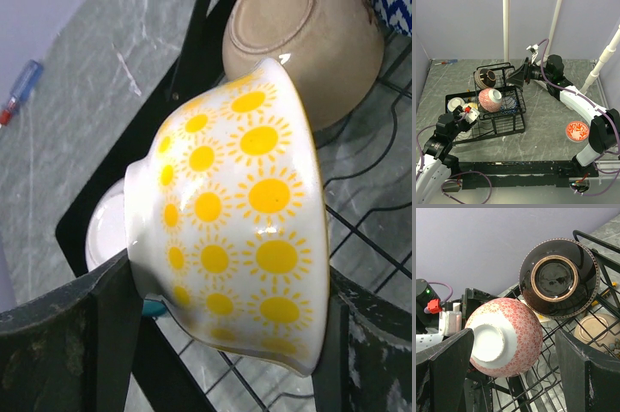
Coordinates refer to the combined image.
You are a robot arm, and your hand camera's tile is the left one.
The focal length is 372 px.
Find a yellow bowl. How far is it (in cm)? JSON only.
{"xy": [237, 207], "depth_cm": 9.6}
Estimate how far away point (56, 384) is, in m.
0.073
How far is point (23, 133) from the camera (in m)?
0.522
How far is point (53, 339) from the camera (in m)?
0.072
